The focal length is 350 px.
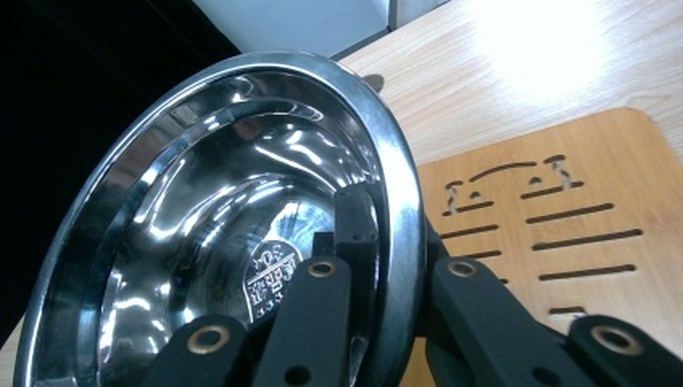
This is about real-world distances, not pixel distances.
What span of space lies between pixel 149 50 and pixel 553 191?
1.449m

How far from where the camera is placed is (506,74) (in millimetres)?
244

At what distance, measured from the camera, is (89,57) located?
121.1 cm

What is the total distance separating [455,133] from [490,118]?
0.024 m

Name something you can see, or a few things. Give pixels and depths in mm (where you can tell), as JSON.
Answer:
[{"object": "slotted wooden board", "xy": [564, 218], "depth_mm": 164}, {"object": "bowl", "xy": [200, 234]}]

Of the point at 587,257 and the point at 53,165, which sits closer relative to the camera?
the point at 587,257

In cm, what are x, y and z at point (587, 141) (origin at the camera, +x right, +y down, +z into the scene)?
(12.8, -2.7, 18.1)

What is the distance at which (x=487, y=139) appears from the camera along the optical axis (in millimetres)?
220

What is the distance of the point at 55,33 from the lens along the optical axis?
44.64 inches

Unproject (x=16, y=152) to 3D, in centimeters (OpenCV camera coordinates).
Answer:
(-91.6, -11.5, 98.3)

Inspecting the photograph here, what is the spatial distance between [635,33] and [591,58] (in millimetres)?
25

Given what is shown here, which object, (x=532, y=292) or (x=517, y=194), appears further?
(x=517, y=194)

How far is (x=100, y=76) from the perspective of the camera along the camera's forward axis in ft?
4.082

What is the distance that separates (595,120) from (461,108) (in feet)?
0.274

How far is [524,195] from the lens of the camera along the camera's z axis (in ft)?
0.598

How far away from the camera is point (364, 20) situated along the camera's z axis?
175.8cm

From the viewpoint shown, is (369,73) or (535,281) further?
(369,73)

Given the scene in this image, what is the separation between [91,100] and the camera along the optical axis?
4.020 ft
